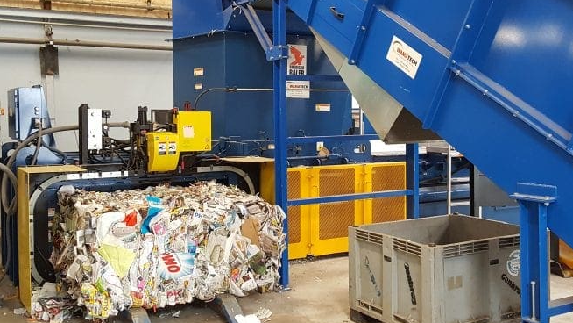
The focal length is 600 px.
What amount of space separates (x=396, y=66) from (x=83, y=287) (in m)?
2.41

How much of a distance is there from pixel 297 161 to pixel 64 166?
234cm

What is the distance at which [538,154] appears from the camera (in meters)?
2.79

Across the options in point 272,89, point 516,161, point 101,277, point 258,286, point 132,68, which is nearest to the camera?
point 516,161

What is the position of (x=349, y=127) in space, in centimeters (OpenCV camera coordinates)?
(70, -38, 671)

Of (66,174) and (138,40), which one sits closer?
(66,174)

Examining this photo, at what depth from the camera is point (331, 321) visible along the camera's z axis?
438 cm

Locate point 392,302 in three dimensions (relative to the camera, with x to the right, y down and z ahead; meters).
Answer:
(0.69, 0.91, 3.97)

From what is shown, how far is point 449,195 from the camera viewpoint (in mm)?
6241

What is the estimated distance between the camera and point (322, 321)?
172 inches

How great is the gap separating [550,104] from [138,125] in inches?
122

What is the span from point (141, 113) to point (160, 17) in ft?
14.8

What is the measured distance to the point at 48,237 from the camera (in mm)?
4612

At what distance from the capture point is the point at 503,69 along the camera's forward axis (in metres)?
2.92

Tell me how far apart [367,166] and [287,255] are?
5.00ft

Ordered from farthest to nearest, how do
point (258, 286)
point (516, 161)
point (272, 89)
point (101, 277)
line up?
point (272, 89)
point (258, 286)
point (101, 277)
point (516, 161)

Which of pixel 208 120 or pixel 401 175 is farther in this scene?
pixel 401 175

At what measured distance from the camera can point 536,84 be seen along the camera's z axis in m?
2.78

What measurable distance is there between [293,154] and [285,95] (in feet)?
4.43

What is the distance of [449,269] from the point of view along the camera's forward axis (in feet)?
12.1

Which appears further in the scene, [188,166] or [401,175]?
[401,175]

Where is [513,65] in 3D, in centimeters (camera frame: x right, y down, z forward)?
(109, -46, 287)

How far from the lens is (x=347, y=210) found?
6.22 meters
